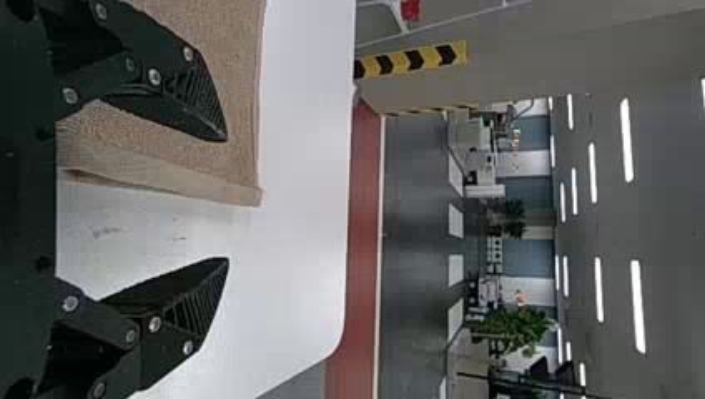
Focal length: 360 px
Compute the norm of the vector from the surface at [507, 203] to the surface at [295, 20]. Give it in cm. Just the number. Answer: 1470.3
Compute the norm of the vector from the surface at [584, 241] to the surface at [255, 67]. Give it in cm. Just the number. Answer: 1013.3
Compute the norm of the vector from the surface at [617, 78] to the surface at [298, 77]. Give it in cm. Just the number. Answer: 259.1
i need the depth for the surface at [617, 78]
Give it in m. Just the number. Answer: 2.252
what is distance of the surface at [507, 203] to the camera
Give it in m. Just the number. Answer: 13.878
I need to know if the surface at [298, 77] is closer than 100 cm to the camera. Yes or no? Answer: Yes
